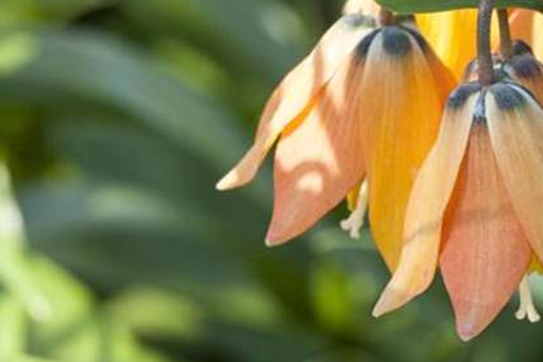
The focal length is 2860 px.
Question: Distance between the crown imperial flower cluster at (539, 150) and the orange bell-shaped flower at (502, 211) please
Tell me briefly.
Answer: approx 16mm

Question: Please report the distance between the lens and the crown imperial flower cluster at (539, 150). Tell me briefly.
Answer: Looks like 590mm.

